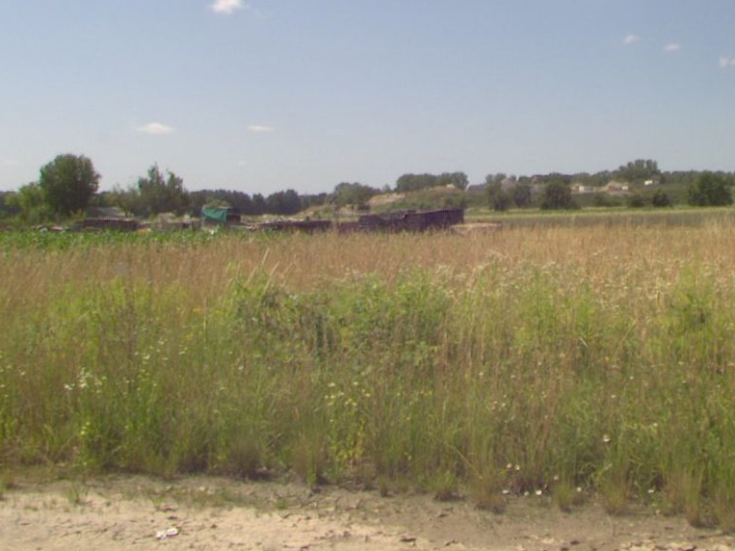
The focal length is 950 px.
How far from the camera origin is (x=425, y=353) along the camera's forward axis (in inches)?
263

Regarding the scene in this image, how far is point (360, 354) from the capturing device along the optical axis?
21.8ft

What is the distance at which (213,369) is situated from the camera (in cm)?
741

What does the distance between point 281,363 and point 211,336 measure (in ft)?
4.17

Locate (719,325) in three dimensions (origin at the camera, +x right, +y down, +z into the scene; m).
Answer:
(2.23, 0.30, 5.92)

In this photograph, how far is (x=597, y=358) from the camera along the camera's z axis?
6753 mm

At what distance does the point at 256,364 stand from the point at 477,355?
2.07 metres

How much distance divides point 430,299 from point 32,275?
778 centimetres

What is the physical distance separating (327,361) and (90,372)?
63.2 inches

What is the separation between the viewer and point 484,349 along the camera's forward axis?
22.6 feet

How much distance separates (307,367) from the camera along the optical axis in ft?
24.2

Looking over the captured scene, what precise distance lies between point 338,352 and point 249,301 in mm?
1054

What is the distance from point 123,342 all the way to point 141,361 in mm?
254

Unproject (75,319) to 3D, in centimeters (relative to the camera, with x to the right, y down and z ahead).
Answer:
(-240, 34, 800)

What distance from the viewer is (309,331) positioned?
682cm

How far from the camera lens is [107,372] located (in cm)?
698

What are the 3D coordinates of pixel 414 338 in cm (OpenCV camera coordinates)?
(35, 44, 694)

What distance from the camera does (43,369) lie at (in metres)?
7.05
